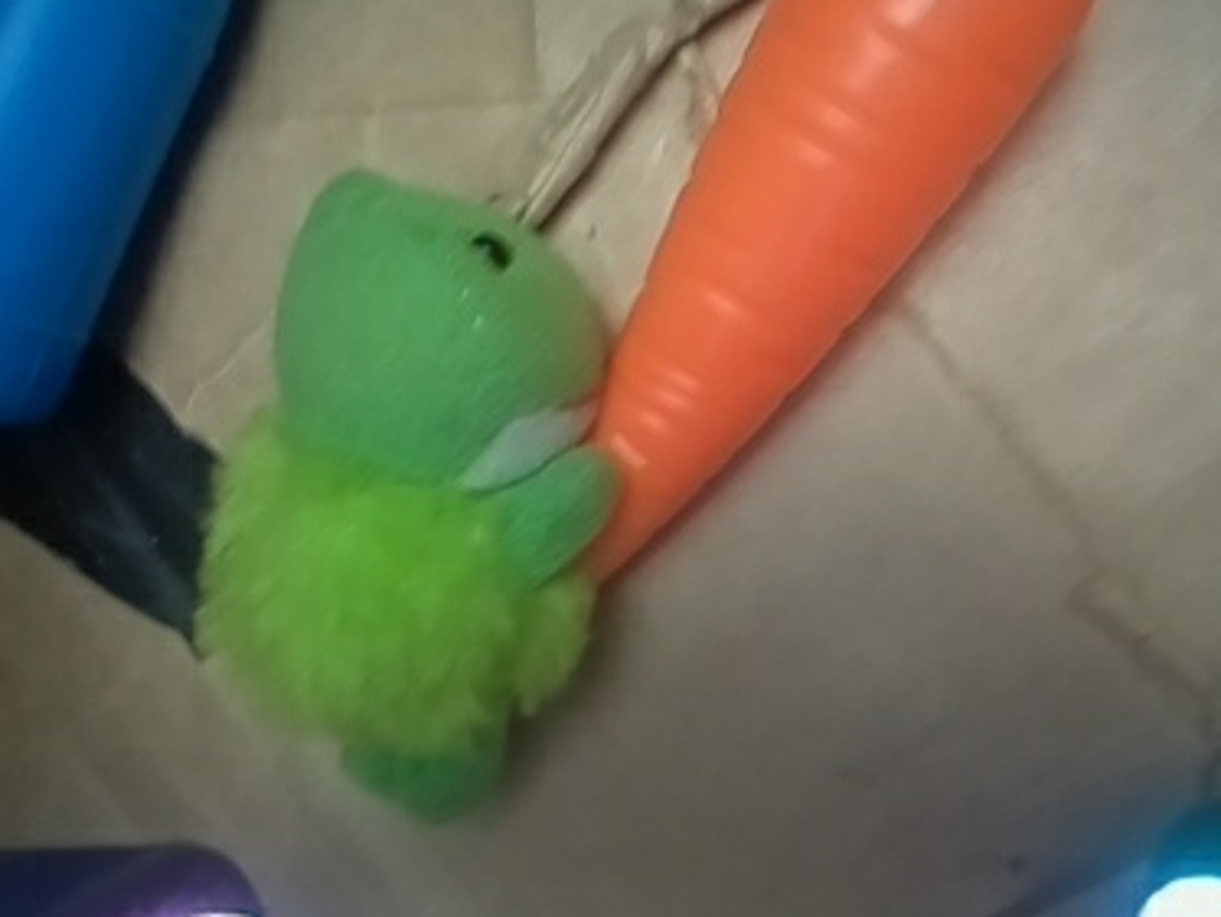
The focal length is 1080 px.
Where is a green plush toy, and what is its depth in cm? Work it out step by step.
Position in the image: (406, 513)
Opposite edges: (343, 738), (512, 224)
Size in the image = √((512 − 343)² + (738 − 224)²) = 541 px
Real size ≈ 5.7 cm
Depth = focal length × real size ÷ size in the image = 1080 × 5.7 ÷ 541 = 11.4 cm
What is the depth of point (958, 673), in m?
0.130
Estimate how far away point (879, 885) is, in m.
0.134
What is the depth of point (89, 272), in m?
0.137
